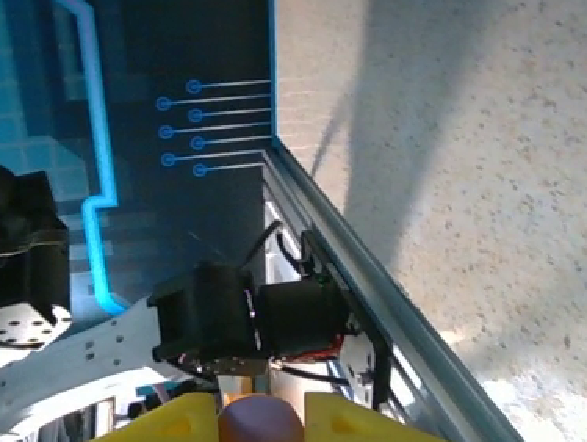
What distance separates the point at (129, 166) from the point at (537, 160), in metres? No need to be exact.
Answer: 0.60 m
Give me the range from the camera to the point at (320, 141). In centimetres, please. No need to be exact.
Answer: 55 cm
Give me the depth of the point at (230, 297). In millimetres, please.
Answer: 487 mm
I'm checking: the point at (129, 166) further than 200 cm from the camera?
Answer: no
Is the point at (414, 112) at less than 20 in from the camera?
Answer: yes
